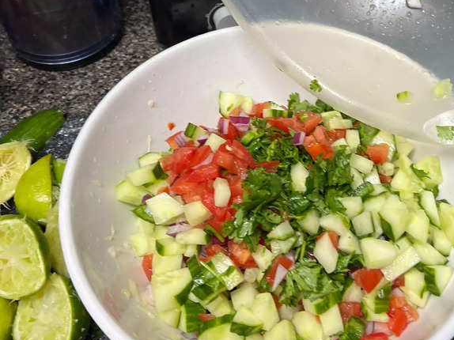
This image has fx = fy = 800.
**Question:** With the gripper opened to 0.029 m, will the diced cucumber piece near (394, 217) fit between the fingers?
**Answer:** yes

**Question:** What does the diced cucumber piece near (394, 217) measure lengthwise?
**Answer:** A ruler laid along the diced cucumber piece near (394, 217) would read about 0.027 m.

**Question:** Longest side of the diced tomato piece near (202, 173) — how long?
**Answer:** The physical length of the diced tomato piece near (202, 173) comes to roughly 0.024 m.

**Question:** How long would a straight line from the diced cucumber piece near (394, 217) to the halved lime near (54, 242) be?
**Answer:** In the real scene, the diced cucumber piece near (394, 217) and the halved lime near (54, 242) are separated by 0.219 m, point to point.

